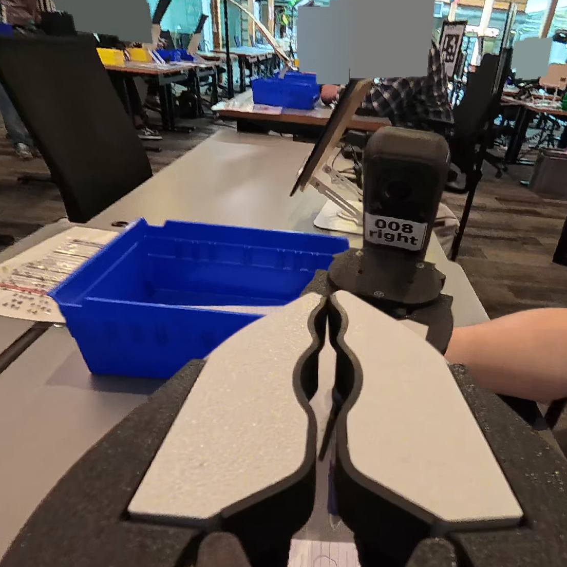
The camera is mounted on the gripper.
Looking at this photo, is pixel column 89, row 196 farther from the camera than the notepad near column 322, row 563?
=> Yes.
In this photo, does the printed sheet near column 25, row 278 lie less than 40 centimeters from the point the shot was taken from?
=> No.
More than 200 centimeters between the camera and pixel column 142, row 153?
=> No.
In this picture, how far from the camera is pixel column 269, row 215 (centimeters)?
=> 100.5 centimeters.
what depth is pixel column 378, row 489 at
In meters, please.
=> 0.064 meters.
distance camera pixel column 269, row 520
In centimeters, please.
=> 6.6 centimeters.
